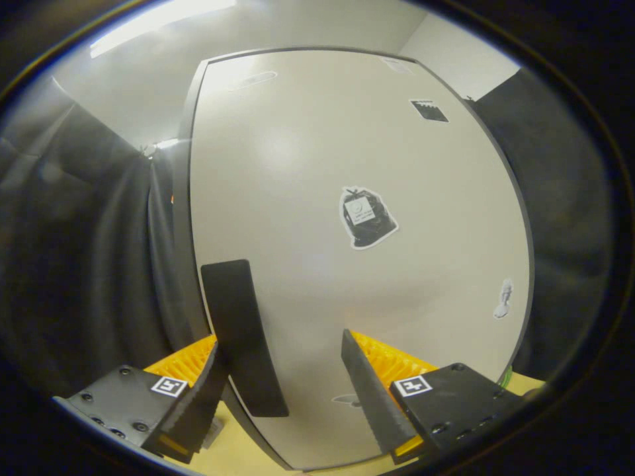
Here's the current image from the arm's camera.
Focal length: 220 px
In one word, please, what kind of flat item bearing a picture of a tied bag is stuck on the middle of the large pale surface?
Sticker
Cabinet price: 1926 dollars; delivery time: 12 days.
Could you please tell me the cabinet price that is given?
1926 dollars
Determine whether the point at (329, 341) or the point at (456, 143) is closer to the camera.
the point at (329, 341)
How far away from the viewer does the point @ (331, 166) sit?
16.6 cm
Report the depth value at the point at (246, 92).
17.6 cm
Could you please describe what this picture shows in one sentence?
A fisheye view shows a two-fingered gripper in front of a pale panel with several stickers and a dark rectangular strip on it, with dark curtains on both sides.
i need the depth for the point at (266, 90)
17.8 cm
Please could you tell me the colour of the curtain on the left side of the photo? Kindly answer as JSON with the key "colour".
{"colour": "black"}
